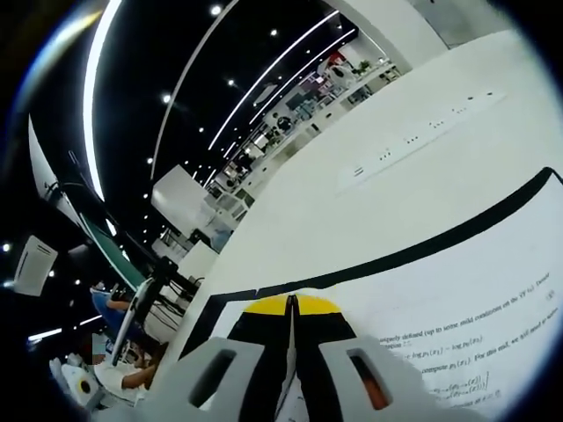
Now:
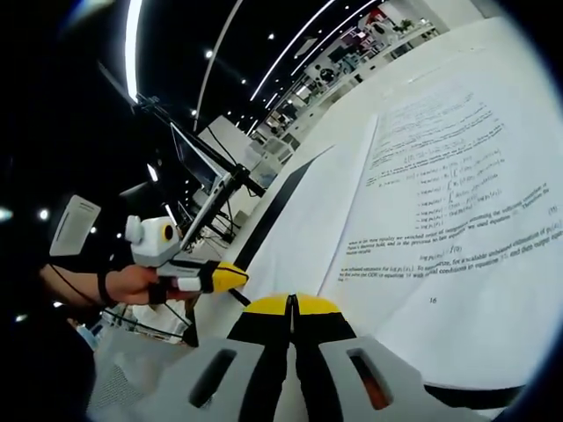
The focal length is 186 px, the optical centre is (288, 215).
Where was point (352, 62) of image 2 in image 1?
[309, 109]
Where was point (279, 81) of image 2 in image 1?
[237, 129]
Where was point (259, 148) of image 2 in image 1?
[214, 203]
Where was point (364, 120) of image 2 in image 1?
[298, 251]
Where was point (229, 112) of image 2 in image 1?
[186, 162]
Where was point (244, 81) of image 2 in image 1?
[201, 129]
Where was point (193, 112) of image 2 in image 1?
[149, 161]
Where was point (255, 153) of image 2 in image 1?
[209, 208]
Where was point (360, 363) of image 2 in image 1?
on the gripper
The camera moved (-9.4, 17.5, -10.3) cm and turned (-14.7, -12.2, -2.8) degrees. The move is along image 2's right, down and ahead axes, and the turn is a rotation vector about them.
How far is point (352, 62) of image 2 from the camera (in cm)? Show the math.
Same point in image 1: (309, 109)
Lens distortion: too large to triangulate
Depth by eye ~ 365.5 cm
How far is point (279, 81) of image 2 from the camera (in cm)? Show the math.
Same point in image 1: (237, 129)
Lens distortion: too large to triangulate
Depth by eye ~ 454.2 cm
